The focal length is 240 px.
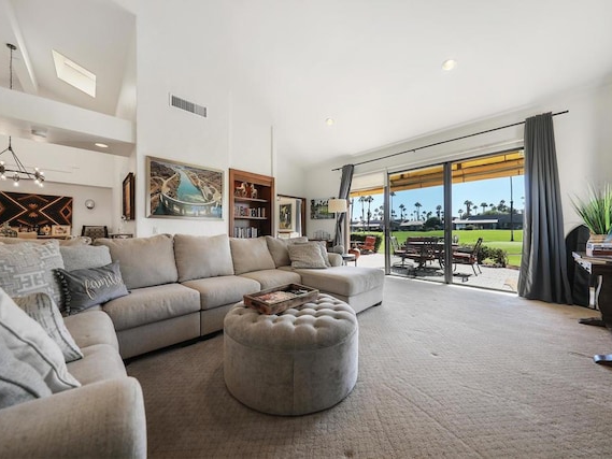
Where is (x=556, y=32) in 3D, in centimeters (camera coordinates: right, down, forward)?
(258, -204, 266)

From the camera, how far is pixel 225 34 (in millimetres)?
3264

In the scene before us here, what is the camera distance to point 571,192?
3.31 m

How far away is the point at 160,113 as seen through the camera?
3.35 metres

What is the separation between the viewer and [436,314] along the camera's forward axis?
2.88 metres

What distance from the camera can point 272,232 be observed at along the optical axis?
513 cm

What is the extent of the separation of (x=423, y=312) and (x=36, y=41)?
6.60 metres

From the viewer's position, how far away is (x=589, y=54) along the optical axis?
283cm

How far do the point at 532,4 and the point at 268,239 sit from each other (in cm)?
370

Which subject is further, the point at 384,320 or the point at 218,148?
the point at 218,148

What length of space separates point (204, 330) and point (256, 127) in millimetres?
3973

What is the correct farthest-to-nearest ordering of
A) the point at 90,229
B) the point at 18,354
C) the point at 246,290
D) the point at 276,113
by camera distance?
the point at 90,229 > the point at 276,113 > the point at 246,290 > the point at 18,354

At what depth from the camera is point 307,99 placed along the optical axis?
4238mm

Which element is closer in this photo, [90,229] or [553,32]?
[553,32]

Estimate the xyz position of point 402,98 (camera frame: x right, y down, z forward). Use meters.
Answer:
(1.46, -2.01, 3.81)

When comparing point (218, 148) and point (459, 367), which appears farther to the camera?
point (218, 148)

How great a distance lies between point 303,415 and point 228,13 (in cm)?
412

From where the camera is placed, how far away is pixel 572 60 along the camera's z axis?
291 centimetres

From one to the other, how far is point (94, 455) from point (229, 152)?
14.0 feet

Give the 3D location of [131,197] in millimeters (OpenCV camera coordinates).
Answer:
(-2465, -457, 3317)

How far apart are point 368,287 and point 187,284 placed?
195 cm

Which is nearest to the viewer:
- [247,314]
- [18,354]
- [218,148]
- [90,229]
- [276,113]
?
[18,354]

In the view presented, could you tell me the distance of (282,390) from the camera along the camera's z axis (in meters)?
1.29
